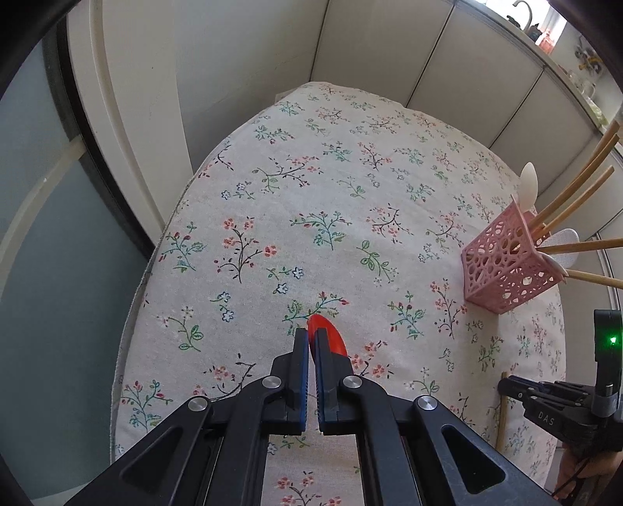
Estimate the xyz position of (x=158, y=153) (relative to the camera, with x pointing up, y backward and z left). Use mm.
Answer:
(91, -137, 117)

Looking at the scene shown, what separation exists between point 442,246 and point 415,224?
4.2cm

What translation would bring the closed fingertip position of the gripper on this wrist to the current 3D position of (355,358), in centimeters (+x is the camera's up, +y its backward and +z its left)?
(-3.2, -4.9, -3.3)

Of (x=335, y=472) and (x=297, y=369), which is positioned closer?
(x=297, y=369)

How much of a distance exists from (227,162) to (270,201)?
2.53 inches

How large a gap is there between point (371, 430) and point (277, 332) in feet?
0.42

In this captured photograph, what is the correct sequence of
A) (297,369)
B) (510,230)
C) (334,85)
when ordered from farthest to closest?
1. (334,85)
2. (510,230)
3. (297,369)

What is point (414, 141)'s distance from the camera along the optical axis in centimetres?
33.7

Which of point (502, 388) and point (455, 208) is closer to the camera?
point (502, 388)

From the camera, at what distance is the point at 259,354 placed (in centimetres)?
16.6

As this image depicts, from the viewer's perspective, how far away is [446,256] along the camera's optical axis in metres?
0.24

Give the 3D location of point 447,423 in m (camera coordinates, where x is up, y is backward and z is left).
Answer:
(-0.044, -0.053, -0.040)

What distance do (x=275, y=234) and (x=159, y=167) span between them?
11.7cm

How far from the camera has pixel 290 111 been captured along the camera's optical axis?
0.943 ft

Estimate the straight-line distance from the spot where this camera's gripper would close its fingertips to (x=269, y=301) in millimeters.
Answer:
63

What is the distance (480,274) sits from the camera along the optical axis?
0.681ft

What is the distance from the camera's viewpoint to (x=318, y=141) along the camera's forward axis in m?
0.28

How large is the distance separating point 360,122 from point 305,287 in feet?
0.98

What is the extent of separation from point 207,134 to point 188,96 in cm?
10.5

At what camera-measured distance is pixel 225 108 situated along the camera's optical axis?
375 millimetres

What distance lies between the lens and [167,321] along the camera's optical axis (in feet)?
0.51

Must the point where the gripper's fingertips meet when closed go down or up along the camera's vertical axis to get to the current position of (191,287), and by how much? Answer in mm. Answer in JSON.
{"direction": "up", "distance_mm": 24}

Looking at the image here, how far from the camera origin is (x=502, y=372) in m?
0.19

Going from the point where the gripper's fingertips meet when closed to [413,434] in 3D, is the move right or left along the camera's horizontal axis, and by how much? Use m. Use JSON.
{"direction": "right", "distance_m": 0.032}

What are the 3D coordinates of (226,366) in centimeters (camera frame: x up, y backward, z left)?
(-6.7, -15.7, 6.3)

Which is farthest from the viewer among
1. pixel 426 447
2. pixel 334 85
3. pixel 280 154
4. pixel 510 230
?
pixel 334 85

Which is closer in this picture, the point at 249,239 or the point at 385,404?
the point at 385,404
